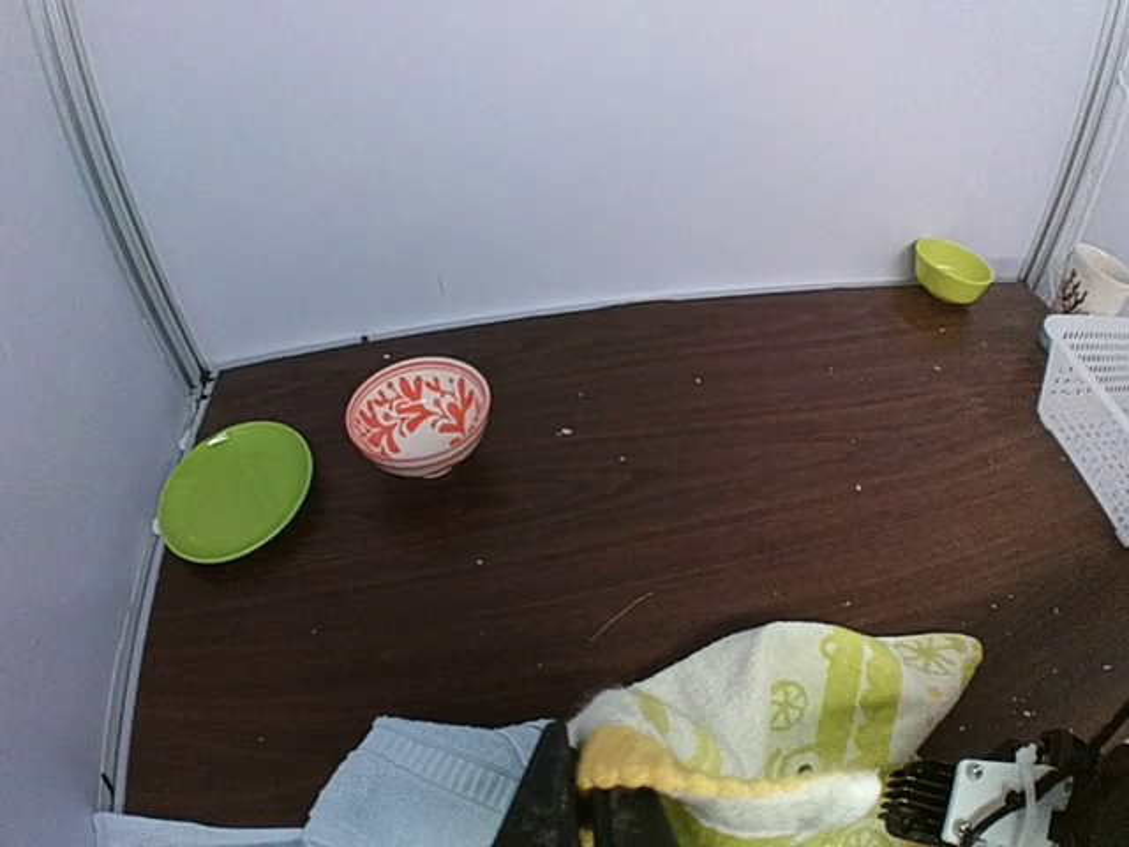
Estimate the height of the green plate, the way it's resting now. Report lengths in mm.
17

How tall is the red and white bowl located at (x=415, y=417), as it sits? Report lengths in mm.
57

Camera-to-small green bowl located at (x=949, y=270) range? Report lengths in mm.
673

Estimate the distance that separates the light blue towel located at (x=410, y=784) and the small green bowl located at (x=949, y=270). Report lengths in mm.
823

